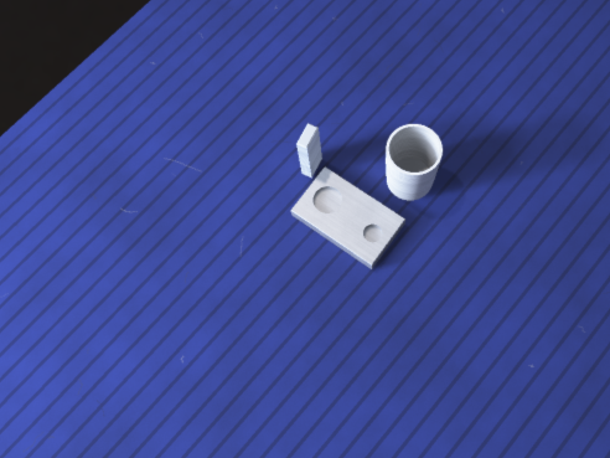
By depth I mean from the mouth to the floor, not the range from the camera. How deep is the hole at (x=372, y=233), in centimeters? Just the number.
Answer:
0.5
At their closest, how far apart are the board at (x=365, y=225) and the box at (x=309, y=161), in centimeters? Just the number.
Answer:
0.5
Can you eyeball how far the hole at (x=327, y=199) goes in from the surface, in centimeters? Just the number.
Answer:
0.4
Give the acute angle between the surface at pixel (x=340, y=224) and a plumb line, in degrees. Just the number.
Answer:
90
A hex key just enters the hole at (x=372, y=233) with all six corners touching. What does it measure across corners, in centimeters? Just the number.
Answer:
1.3
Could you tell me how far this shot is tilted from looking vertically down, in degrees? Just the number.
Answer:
19
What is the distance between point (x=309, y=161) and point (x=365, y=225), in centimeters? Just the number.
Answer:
5.8
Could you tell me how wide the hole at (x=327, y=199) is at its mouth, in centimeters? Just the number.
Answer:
2.0
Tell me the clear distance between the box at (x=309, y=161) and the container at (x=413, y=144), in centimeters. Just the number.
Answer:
4.7
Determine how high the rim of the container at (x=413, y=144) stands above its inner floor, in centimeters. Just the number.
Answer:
4.8
